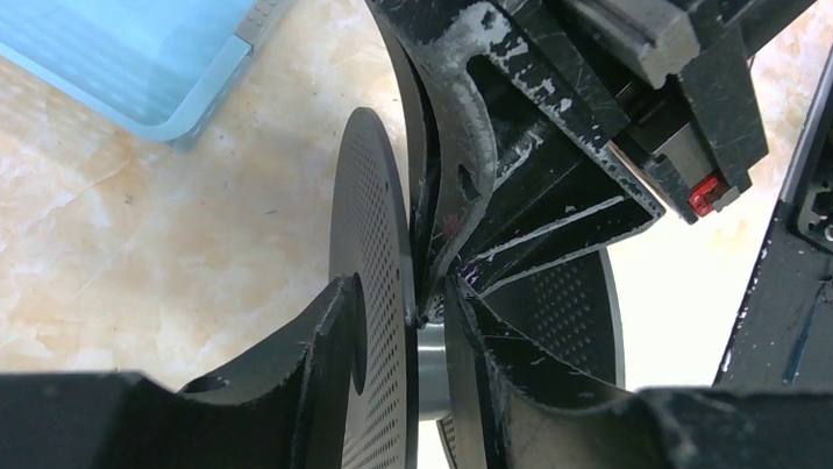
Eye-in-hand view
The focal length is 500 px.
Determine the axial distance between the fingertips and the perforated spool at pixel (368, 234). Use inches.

1.3 in

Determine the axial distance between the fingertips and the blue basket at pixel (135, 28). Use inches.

8.1 in

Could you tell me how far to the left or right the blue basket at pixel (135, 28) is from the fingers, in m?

left: 0.161 m

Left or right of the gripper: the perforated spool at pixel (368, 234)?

left

